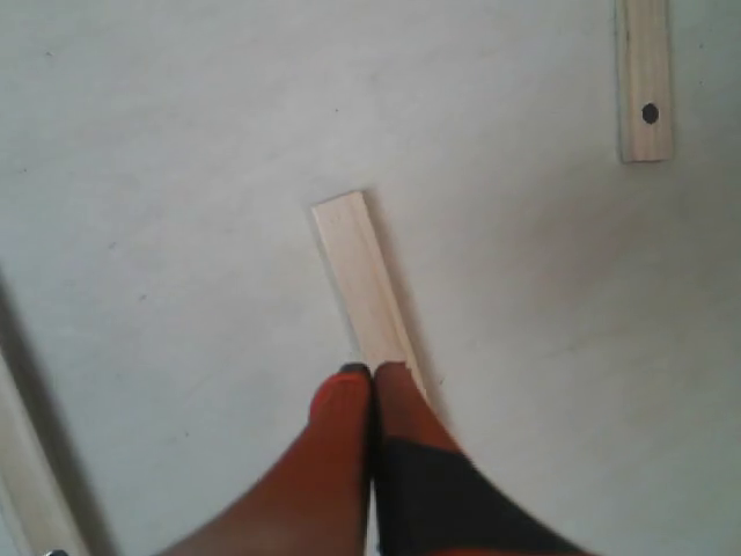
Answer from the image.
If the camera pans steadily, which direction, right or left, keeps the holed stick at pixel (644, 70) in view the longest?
right
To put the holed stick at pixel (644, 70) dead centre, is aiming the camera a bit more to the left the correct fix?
no
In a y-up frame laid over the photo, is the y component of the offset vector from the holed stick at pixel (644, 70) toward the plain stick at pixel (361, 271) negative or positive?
negative
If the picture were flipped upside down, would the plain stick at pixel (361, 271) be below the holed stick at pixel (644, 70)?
no
